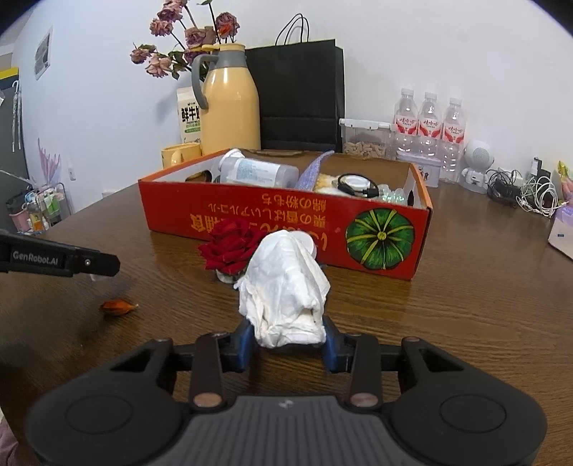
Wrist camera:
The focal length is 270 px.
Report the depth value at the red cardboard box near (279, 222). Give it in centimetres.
Approximately 24 centimetres.
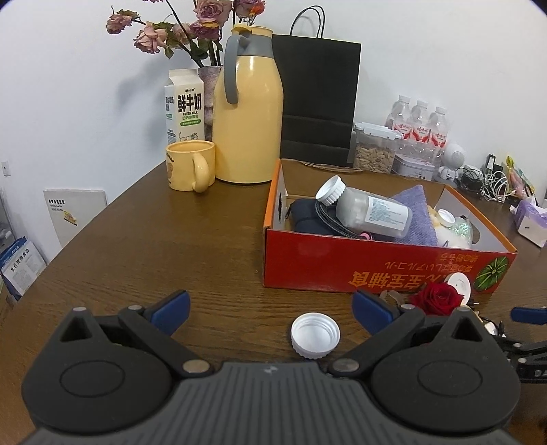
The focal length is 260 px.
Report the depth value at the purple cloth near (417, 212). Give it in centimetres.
Approximately 29 centimetres.
